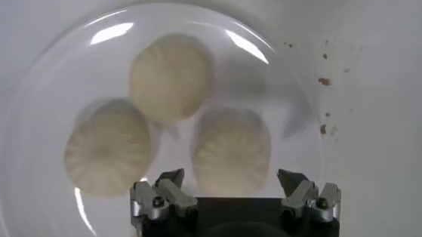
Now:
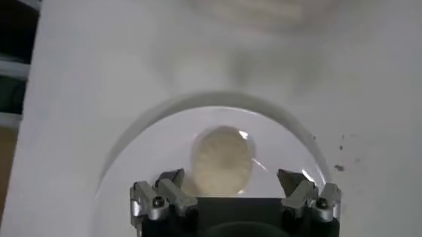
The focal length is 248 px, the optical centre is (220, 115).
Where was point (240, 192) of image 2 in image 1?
[198, 121]
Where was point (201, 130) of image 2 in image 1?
[135, 43]
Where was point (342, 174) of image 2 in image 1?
[328, 89]
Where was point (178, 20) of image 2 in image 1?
out of view
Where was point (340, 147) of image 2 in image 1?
[324, 56]
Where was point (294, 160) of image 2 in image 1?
[263, 73]
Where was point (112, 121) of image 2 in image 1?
[16, 45]
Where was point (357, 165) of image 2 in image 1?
[347, 77]
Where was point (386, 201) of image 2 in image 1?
[387, 119]
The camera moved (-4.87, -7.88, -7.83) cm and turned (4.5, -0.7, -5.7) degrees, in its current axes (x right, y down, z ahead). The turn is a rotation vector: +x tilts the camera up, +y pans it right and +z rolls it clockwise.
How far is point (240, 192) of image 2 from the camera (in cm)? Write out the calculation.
In image 1: (198, 121)
Lens distortion: small
Corrected for the turn = (198, 121) rotated by (-4.5, 0.7, 5.7) degrees = (199, 138)
Parallax in y = 138 - 192 = -54 px
Pixels from centre = 138 - 115 = 23 px
Depth = (focal length * move down - pixels from centre * move ahead) / parallax = (248 * (-7.88) - 23 * (-7.83)) / (-54) = (-1954.24 - (-180.09)) / (-54) = -1774.15 / (-54) = 32.9 cm
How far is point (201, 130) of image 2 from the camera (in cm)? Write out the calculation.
In image 1: (135, 43)
Lens distortion: small
Corrected for the turn = (135, 43) rotated by (-4.5, 0.7, 5.7) degrees = (146, 56)
Parallax in y = 56 - 130 = -74 px
Pixels from centre = 56 - 115 = -59 px
Depth = (focal length * move down - pixels from centre * move ahead) / parallax = (248 * (-7.88) - (-59) * (-7.83)) / (-74) = (-1954.24 - 461.97) / (-74) = -2416.21 / (-74) = 32.7 cm
